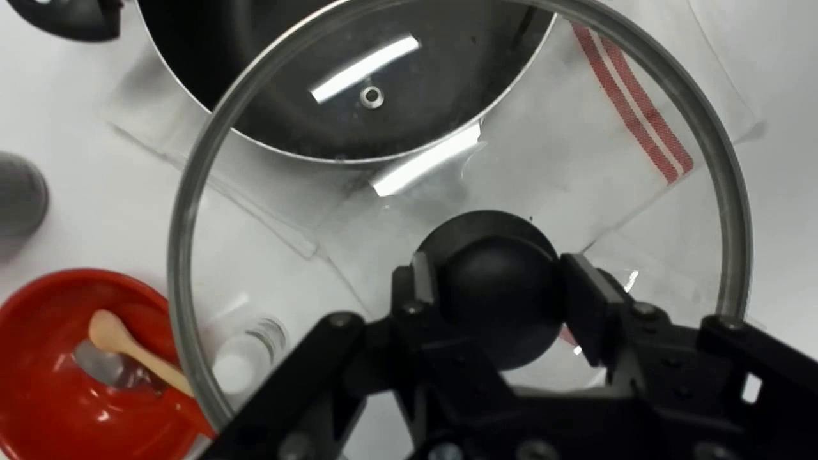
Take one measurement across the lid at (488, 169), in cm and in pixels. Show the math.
Real span ≈ 24.3 cm
Endpoints: (171, 237), (718, 120)
Span in pixels = √((718 − 171)² + (237 − 120)²) = 559 px
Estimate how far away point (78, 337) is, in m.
0.393
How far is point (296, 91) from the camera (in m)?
0.376
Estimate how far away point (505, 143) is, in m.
0.375
